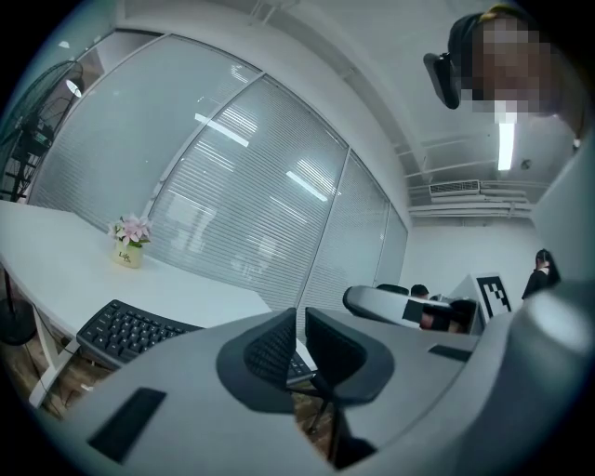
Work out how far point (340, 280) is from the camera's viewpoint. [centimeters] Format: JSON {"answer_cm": 122.2}
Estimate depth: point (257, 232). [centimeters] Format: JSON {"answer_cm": 81.0}
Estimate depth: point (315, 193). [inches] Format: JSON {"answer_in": 41.2}
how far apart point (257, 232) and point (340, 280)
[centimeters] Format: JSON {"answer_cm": 85.9}
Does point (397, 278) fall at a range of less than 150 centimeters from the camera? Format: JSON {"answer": false}
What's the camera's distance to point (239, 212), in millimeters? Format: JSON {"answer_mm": 750}
